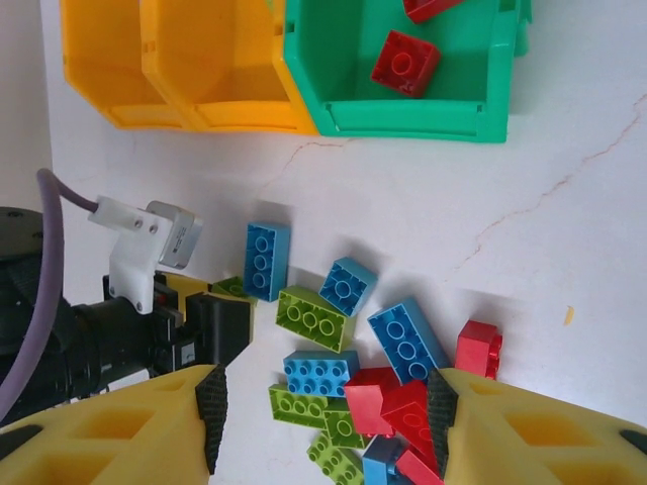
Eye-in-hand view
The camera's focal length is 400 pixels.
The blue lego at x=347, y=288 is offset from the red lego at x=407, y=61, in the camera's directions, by 3.4cm left, 14.8cm down and 5.7cm forward.
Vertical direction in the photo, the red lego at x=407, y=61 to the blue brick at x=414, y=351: down.
